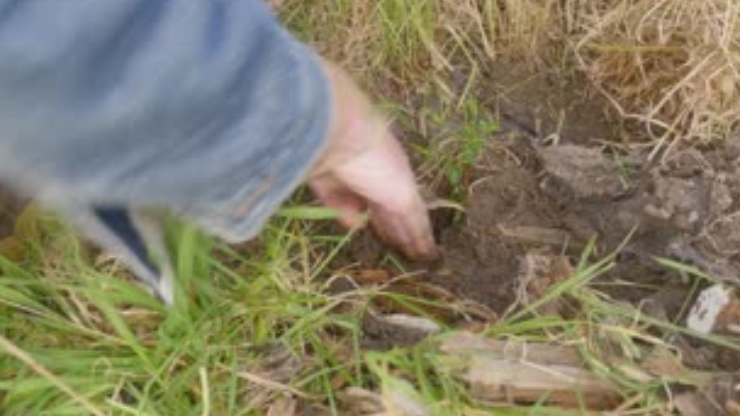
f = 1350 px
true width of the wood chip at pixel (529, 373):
4 cm
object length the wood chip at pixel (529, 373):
12 cm
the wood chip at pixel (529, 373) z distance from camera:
88 cm
